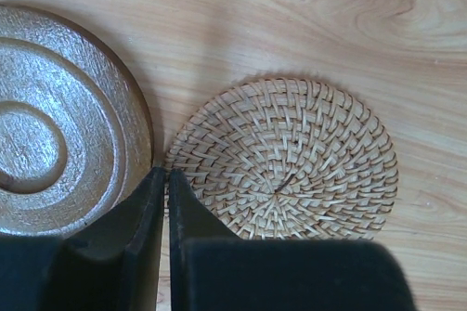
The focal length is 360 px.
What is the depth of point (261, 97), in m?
0.141
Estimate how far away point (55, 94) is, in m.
0.137
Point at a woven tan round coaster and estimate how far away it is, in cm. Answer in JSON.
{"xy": [287, 158], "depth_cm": 14.8}
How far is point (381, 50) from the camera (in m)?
0.137
